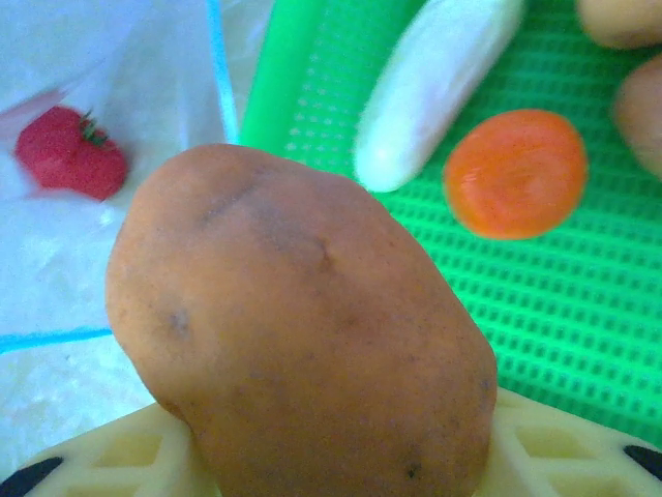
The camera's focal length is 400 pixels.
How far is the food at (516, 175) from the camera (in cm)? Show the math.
True size ≈ 5.8 cm
Edges: (501, 114), (531, 236)
Apparent size = √((531 - 501)² + (236 - 114)²) = 126 px
Distance from the camera = focal length × true size / apparent size = 400 × 5.8 / 126 = 18.4 cm
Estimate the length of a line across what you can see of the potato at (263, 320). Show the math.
True size ≈ 6.0 cm
Edges: (111, 320), (472, 320)
Apparent size = 472 - 111 = 361 px
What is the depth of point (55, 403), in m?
0.35
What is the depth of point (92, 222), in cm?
35.3
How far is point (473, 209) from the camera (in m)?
0.19
